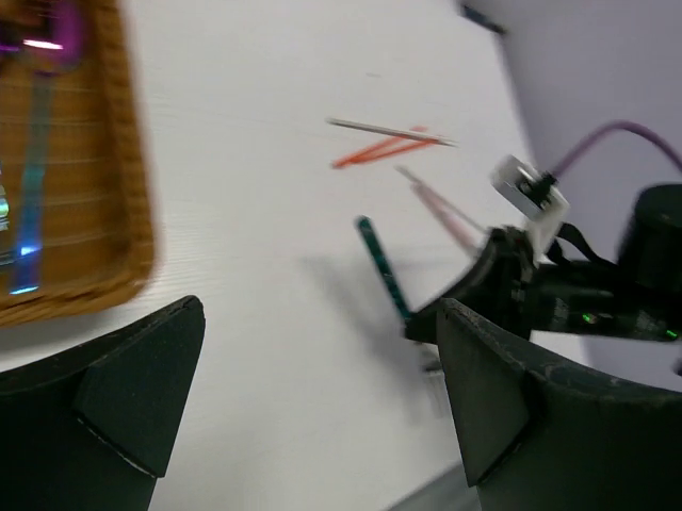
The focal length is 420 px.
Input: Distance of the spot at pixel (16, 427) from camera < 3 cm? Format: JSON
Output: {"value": false}
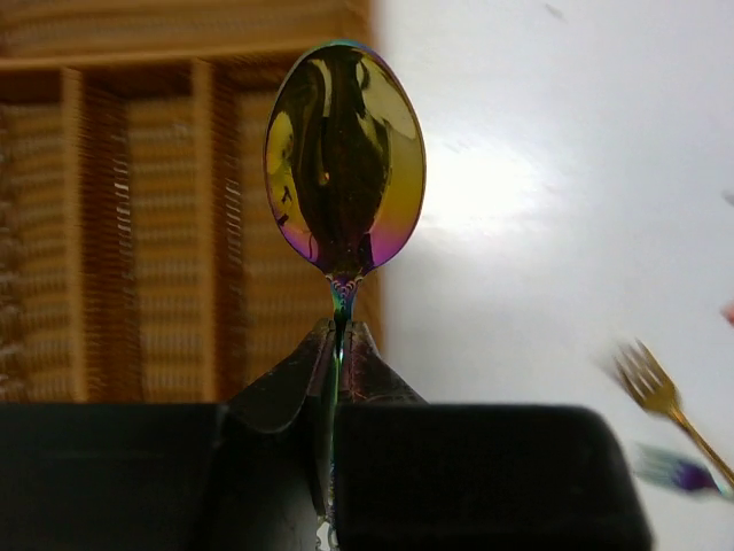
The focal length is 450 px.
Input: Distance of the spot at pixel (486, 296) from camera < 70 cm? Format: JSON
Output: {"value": true}
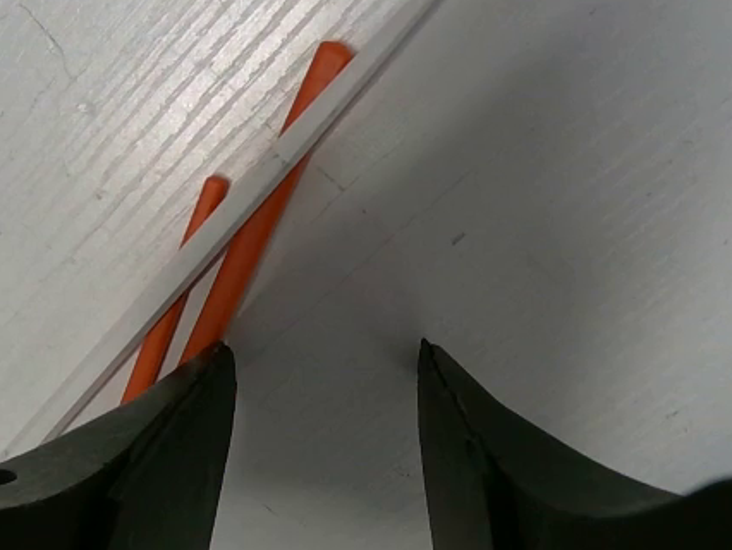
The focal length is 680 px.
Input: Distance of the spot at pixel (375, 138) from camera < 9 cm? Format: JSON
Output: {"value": false}
